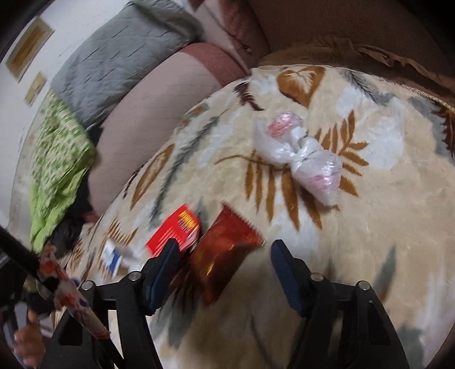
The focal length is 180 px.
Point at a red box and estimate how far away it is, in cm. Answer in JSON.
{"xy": [173, 230], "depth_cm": 17.8}
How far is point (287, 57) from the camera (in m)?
0.328
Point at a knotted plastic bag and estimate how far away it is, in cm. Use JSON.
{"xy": [299, 153], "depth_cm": 12.4}
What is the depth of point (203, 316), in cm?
12.2
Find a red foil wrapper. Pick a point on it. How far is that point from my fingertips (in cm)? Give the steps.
Where the fingertips would meet: pixel (225, 244), depth ≈ 12.9 cm
Red foil wrapper: pixel (225, 253), depth ≈ 11.6 cm
Ahead = object depth − fingertip depth = 11.6 − 12.9 = -1.3 cm
Right of the fingertips ≈ -0.1 cm
Down from the fingertips ≈ 0.3 cm
Total distance = √(ahead² + right² + down²) = √((-1.3)² + (-0.1)² + 0.3²) = 1.3 cm
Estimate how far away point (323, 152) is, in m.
0.110
